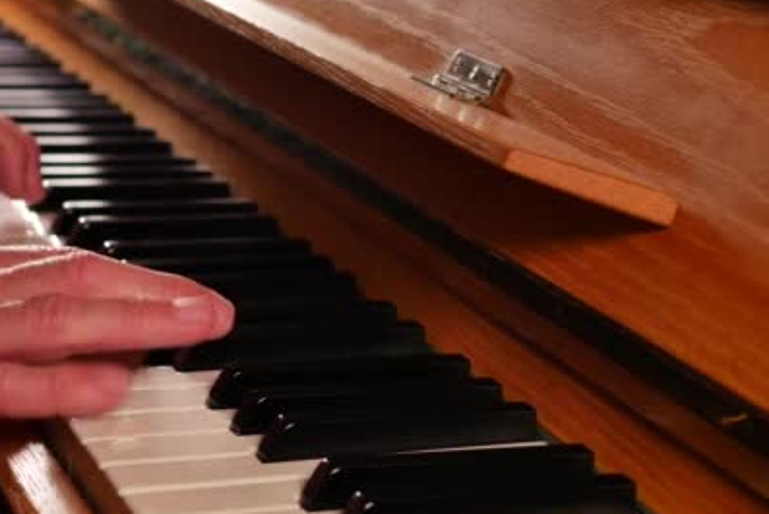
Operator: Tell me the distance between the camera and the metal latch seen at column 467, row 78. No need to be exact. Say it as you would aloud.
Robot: Seventy-six centimetres.
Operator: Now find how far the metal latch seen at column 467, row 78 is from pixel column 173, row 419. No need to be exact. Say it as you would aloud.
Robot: Seventeen centimetres.
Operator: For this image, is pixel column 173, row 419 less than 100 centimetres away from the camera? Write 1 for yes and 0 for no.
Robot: 1
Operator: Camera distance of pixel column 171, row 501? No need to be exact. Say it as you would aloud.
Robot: Sixty-four centimetres.
